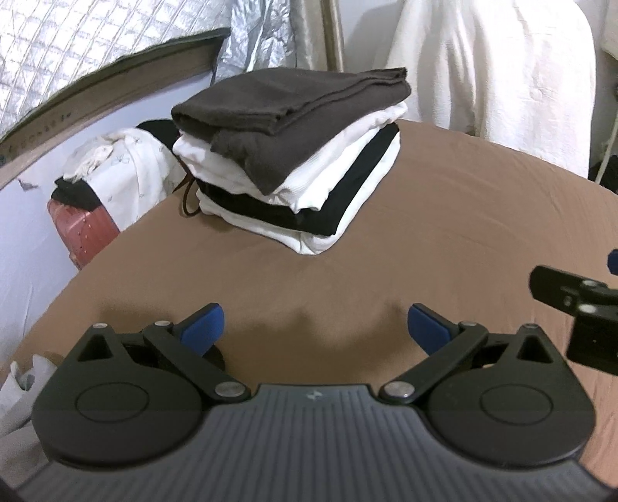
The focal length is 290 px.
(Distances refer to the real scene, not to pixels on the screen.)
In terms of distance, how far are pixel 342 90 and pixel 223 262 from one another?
0.946 feet

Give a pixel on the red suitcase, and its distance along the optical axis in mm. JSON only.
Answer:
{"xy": [83, 226], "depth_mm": 434}

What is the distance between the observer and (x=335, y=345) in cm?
29.2

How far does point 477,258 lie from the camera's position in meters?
0.361

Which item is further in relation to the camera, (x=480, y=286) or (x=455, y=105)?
(x=455, y=105)

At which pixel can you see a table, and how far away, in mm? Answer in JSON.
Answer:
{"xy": [444, 216], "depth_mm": 427}

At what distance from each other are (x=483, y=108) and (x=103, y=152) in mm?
980

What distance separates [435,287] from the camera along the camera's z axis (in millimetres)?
335

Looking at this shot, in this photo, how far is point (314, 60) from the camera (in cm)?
98.8

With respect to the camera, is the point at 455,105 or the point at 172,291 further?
the point at 455,105

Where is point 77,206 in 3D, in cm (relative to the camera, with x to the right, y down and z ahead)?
(-49.1, -9.0, 43.4)

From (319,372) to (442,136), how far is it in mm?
618

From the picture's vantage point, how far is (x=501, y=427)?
43 millimetres

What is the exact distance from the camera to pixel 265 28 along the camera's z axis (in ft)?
2.731

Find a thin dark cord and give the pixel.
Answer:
(189, 197)

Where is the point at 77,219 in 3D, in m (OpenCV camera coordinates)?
(-0.479, -0.060, 0.426)

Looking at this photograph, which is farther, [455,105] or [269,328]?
[455,105]

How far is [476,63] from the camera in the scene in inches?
23.15

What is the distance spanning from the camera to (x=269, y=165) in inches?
10.62

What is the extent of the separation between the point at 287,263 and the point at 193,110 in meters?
0.244
